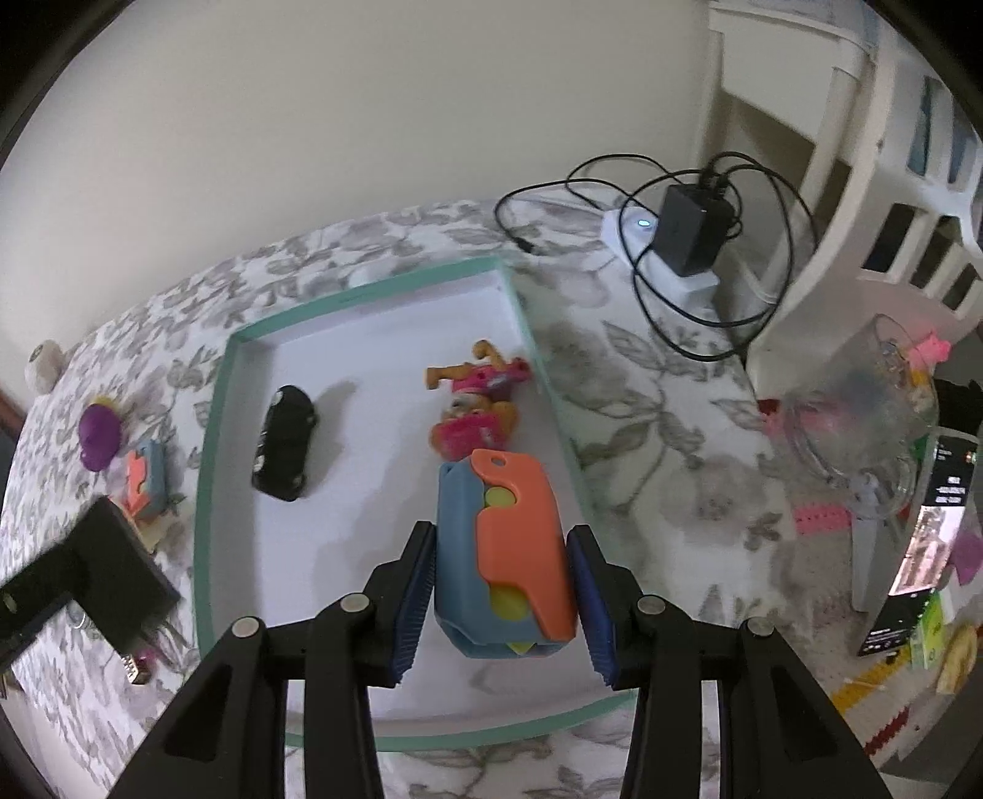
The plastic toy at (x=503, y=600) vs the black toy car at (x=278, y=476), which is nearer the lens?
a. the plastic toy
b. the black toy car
a
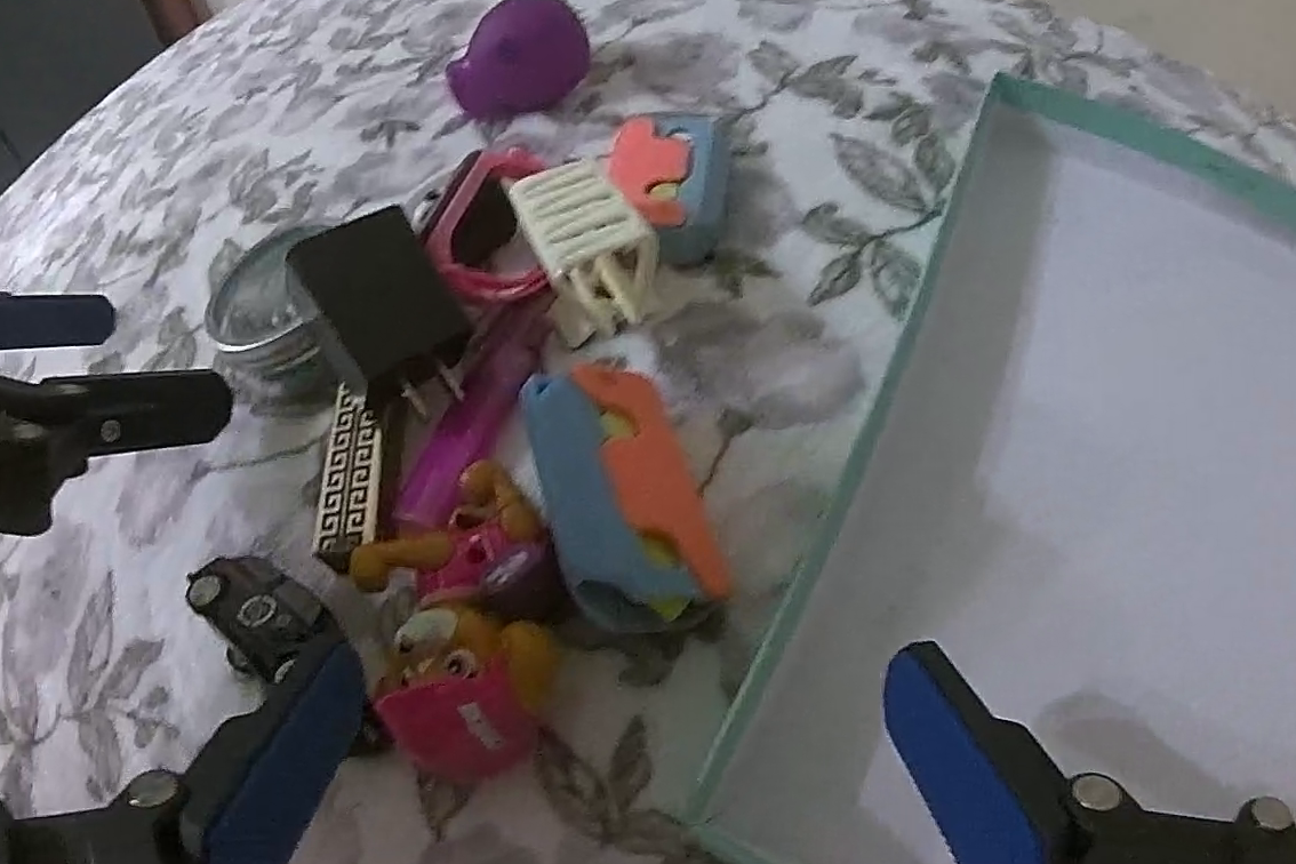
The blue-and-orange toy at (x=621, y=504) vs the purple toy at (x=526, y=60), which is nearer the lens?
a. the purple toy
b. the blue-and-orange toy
b
